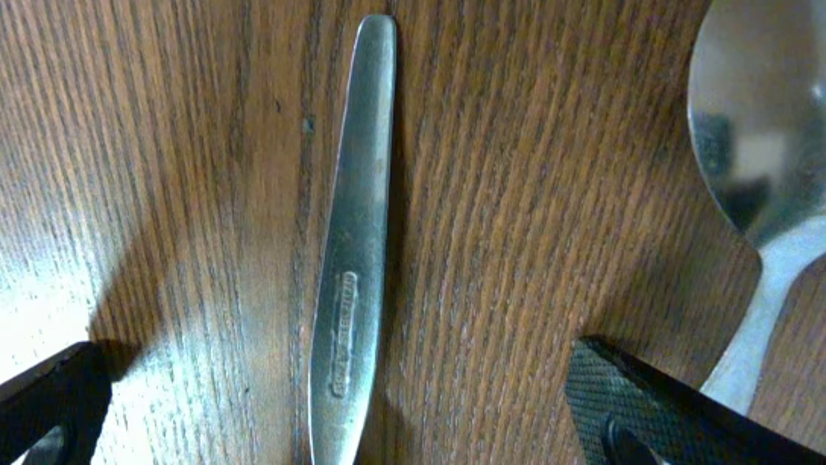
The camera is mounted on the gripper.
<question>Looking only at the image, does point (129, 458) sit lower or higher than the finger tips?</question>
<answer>lower</answer>
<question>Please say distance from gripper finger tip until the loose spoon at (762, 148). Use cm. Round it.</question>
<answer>8</answer>
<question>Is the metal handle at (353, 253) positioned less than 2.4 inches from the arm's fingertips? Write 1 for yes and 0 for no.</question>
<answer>1</answer>
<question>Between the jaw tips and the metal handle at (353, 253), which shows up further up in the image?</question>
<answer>the metal handle at (353, 253)</answer>
